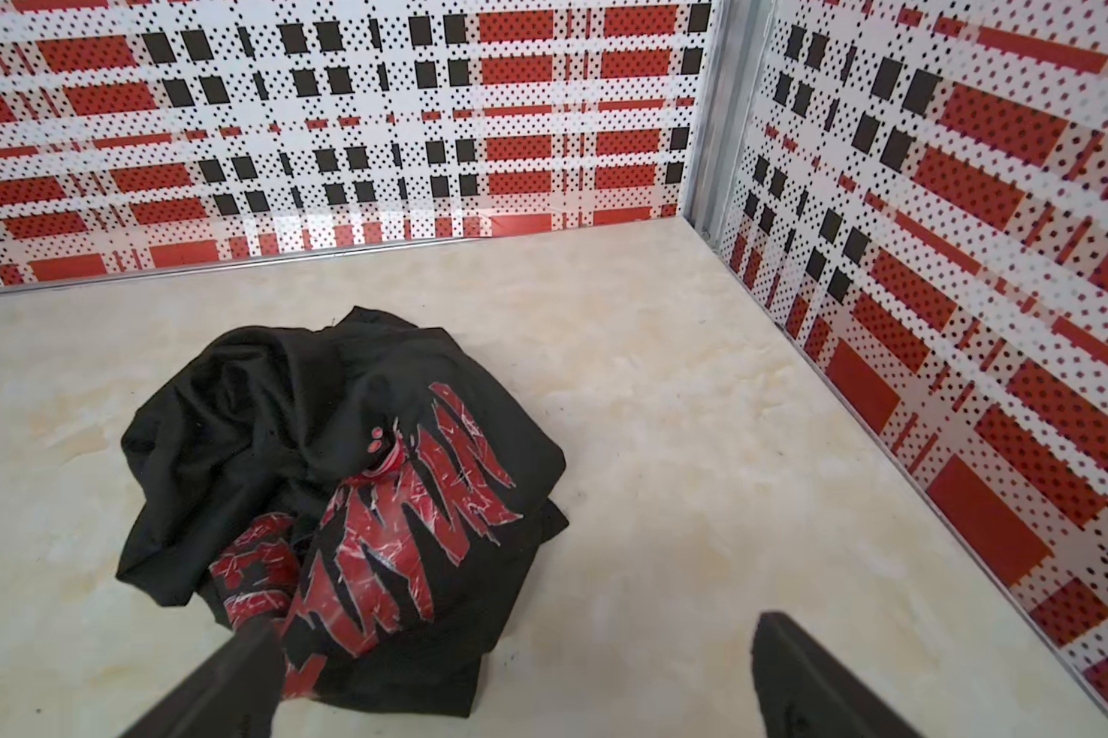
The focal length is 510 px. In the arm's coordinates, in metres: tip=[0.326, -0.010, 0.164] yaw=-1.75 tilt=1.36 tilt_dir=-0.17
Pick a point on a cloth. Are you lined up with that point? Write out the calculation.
Cloth: at (346, 473)
Spot straight below the gripper: below the picture
Gap right in the picture ≈ -0.078 m
Gap up in the picture ≈ 0.104 m
Picture right, in the arm's axes = (cos(yaw), sin(yaw)) = (cos(-1.75), sin(-1.75)) = (-0.178, -0.984)
Picture up, in the arm's axes = (-sin(yaw), cos(yaw)) = (0.984, -0.178)
Move = gap right × picture right + gap up × picture up = -0.078 × (-0.178, -0.984) + 0.104 × (0.984, -0.178) = (0.116, 0.058) m
New position = tip + move = (0.326, -0.010) + (0.116, 0.058) = (0.442, 0.048) m
Distance to move = √(0.116² + 0.058²) = 0.130 m
Lined up (within 0.02 m)? 0.130 ≥ 0.02, so no
